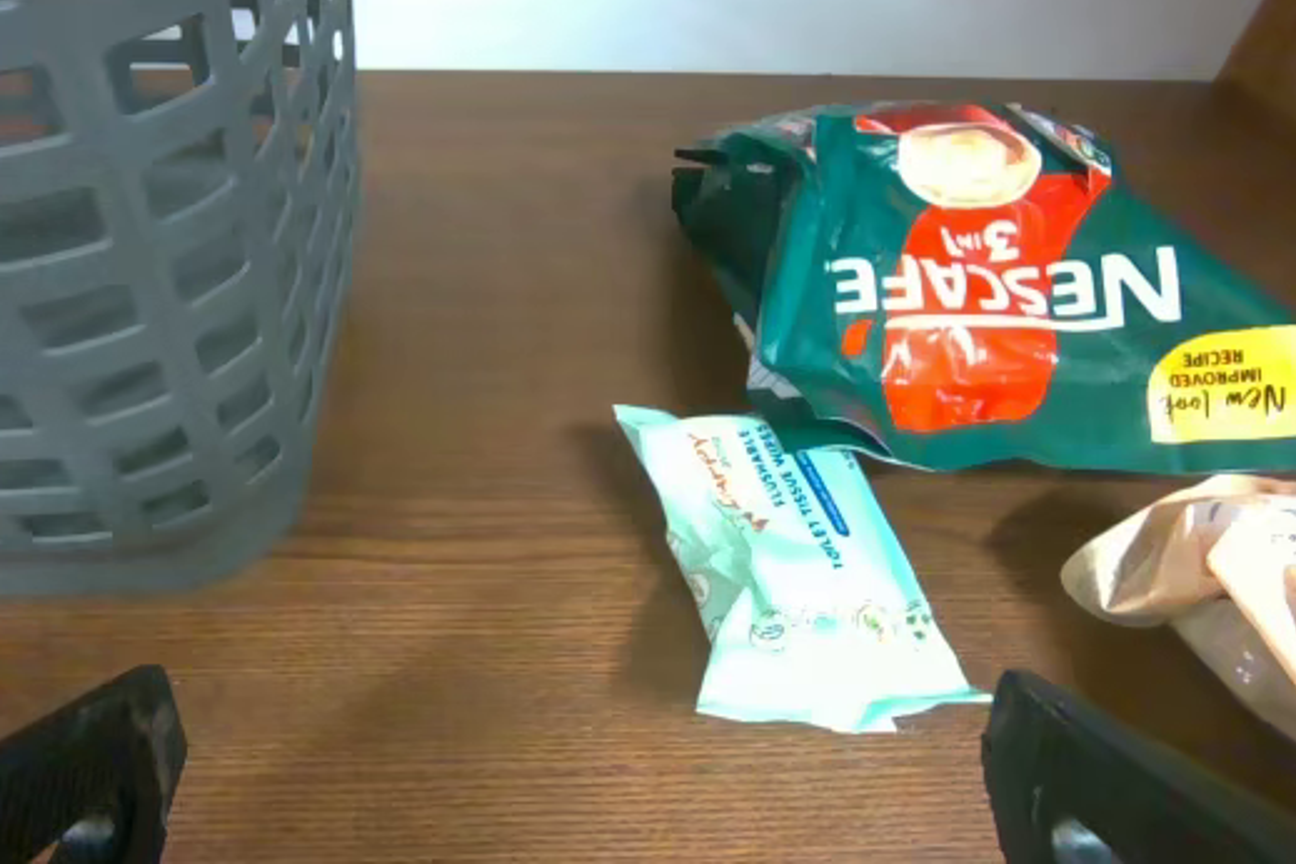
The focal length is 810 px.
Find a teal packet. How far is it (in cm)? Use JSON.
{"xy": [832, 660], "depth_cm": 21.1}
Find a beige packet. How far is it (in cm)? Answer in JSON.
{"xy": [1249, 563], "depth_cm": 21.4}
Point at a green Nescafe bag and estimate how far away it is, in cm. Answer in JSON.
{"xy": [987, 318], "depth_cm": 28.3}
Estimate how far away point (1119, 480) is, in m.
0.310
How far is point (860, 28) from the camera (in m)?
0.566
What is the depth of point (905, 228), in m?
0.294
